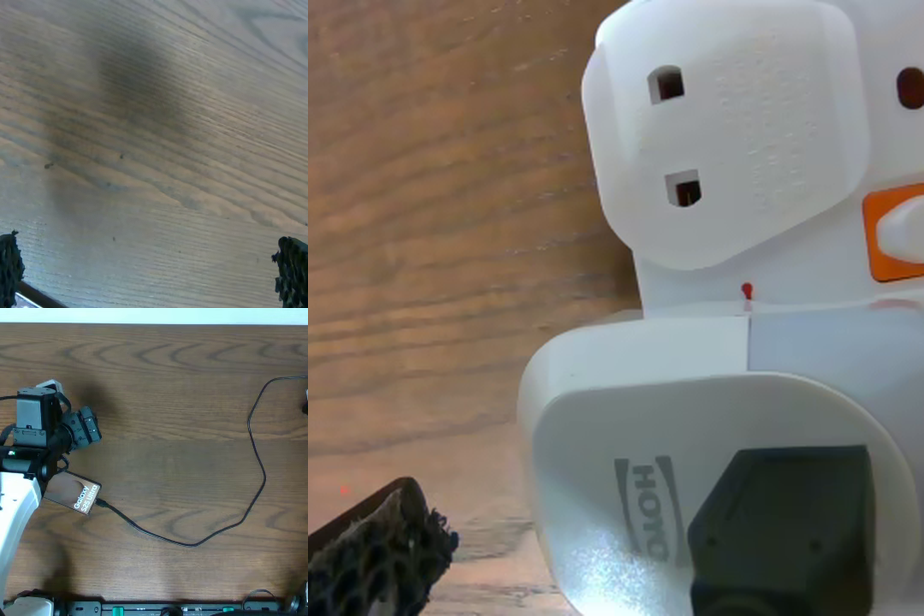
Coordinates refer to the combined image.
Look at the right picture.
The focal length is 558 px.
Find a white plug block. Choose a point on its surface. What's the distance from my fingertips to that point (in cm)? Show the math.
Where the fingertips would meet: pixel (663, 509), depth ≈ 9.5 cm
White plug block: pixel (721, 120), depth ≈ 9.6 cm
Forward = object depth - fingertip depth = 9.6 - 9.5 = 0.1 cm
Right of the fingertips ≈ 1.0 cm
Down from the fingertips ≈ -6.7 cm
Straight-line distance = √(forward² + right² + down²) = √(0.1² + 1.0² + (-6.7)²) = 6.8 cm
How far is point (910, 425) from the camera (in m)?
0.067
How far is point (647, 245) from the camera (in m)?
0.103
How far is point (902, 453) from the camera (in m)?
0.067
